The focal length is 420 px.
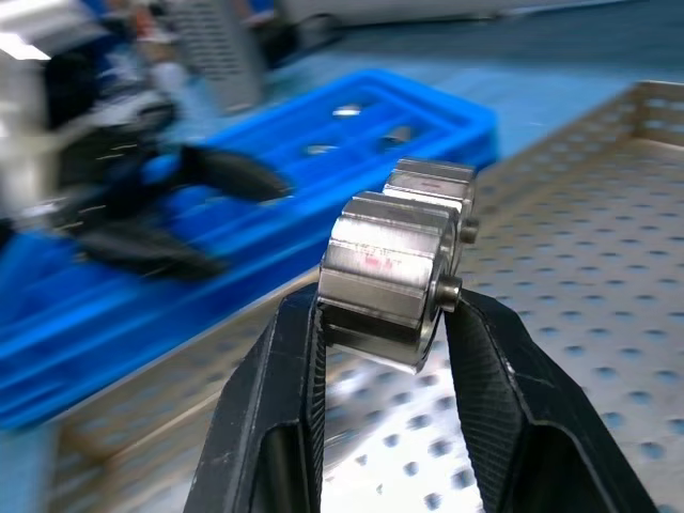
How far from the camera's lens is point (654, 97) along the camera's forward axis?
0.839 feet

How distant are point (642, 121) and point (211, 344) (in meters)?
0.297

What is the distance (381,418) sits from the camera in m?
0.184

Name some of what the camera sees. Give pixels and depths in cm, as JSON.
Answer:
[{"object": "shiny metal roller", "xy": [387, 267], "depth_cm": 8.3}]

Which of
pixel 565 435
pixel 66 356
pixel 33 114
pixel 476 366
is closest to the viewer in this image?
pixel 565 435

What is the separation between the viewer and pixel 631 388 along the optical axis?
0.533 feet

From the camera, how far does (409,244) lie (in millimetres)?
84

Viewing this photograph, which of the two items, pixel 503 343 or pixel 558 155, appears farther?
pixel 558 155

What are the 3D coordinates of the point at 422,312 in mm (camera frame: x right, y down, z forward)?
(16, 10, 81)

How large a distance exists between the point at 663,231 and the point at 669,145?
0.266ft

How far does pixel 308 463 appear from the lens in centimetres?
6.2

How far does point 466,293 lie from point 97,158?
0.179 m

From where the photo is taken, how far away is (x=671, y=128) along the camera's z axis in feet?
0.841

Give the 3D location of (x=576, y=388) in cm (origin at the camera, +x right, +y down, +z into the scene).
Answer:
(3.6, 2.0, 6.4)

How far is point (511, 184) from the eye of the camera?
26.3cm

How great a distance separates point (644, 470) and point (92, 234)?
0.761 ft

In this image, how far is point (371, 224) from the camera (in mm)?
88
